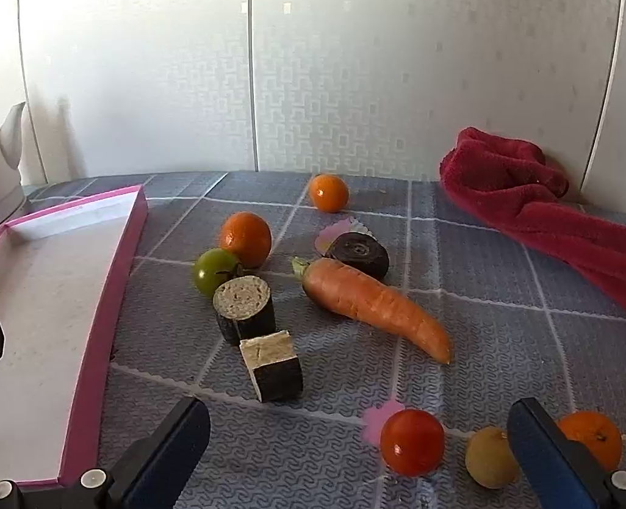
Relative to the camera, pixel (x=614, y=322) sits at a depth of 0.208 metres.
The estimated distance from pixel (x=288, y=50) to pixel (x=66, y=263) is 0.303 metres.
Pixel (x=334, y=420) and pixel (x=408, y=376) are 0.049 metres apart.
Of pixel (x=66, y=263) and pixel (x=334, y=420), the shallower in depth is pixel (x=334, y=420).
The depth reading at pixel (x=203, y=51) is 0.371 metres.
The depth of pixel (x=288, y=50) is 0.357 metres.
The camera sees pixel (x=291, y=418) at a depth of 0.172 metres.
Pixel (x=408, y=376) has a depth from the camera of 0.191 metres.
